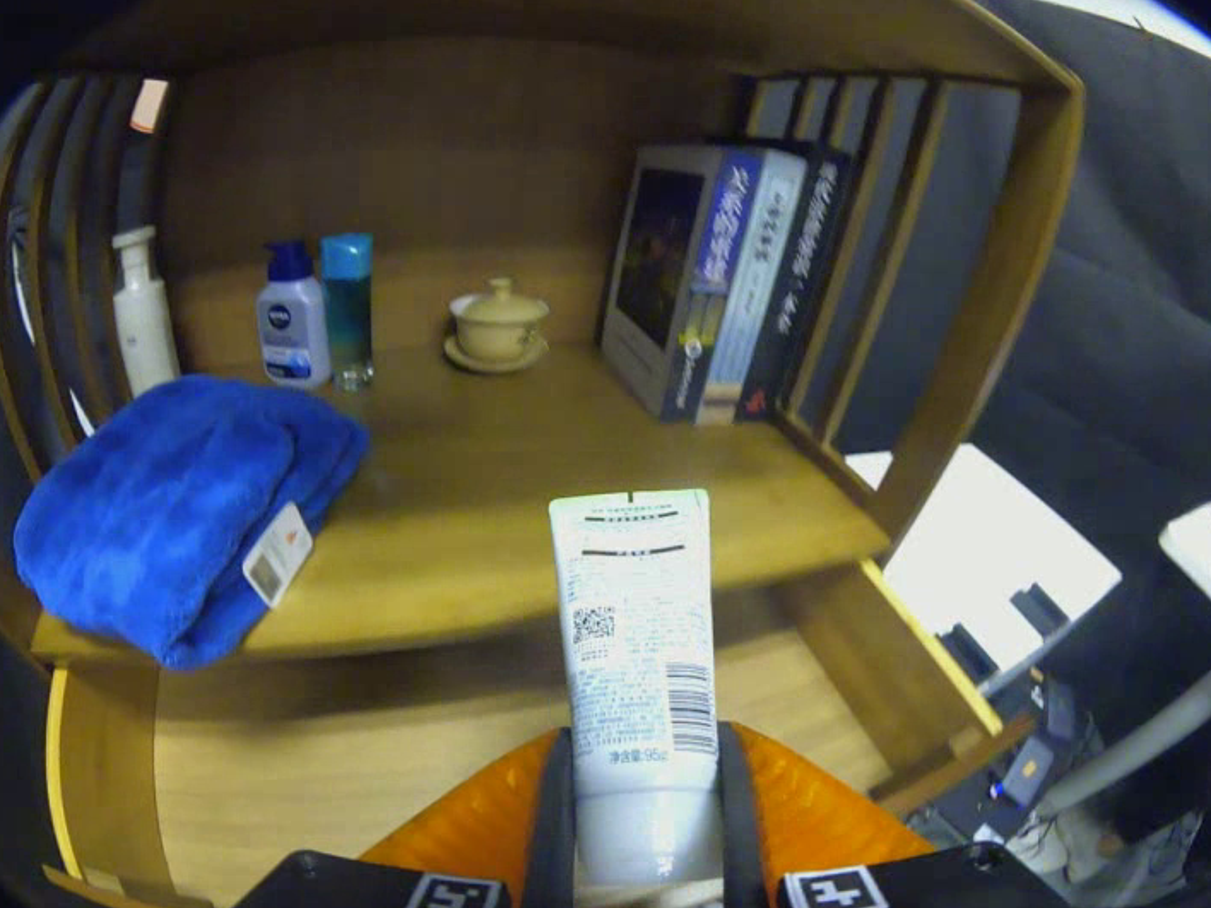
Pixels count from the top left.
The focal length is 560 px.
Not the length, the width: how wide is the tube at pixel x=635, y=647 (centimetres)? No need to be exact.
3 centimetres
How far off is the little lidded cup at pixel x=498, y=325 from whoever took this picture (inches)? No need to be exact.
17 inches
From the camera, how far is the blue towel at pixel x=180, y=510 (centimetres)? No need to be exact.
20 centimetres
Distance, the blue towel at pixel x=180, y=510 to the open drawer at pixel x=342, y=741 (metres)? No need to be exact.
0.22 metres
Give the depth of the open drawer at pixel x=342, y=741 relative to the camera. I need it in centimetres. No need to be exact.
32 centimetres
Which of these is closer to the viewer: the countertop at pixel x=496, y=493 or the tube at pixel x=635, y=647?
The tube
